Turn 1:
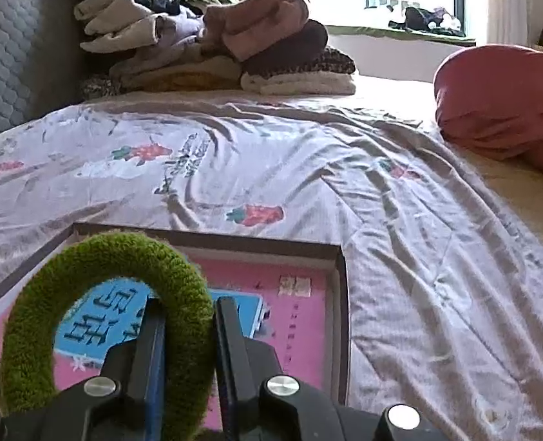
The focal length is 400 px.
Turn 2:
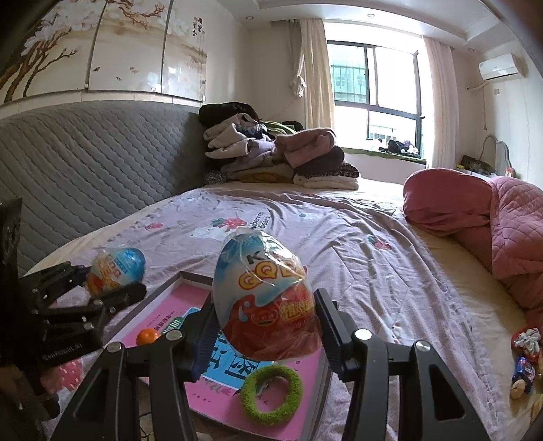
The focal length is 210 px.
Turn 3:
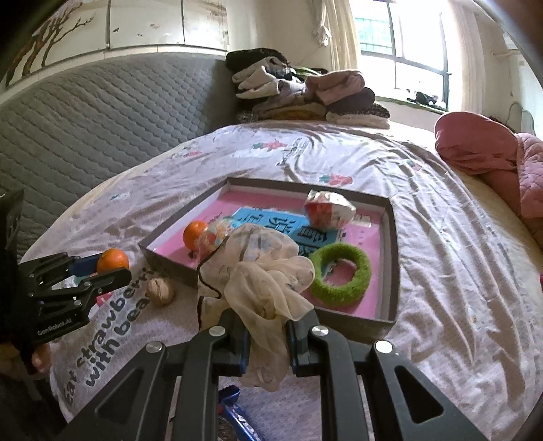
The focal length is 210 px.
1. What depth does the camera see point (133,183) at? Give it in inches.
19.6 inches
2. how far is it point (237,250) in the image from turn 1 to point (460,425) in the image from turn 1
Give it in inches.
10.8 inches
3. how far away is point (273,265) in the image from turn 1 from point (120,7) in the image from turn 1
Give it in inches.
48.2 inches
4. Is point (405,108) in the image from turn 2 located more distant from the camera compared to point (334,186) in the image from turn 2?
yep
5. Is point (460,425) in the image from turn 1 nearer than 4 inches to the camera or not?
nope
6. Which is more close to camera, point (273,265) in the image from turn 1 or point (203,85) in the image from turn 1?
point (273,265) in the image from turn 1
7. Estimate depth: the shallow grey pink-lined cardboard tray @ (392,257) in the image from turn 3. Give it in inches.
8.2 inches
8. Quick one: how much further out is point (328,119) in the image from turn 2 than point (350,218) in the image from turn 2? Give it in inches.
63.8 inches
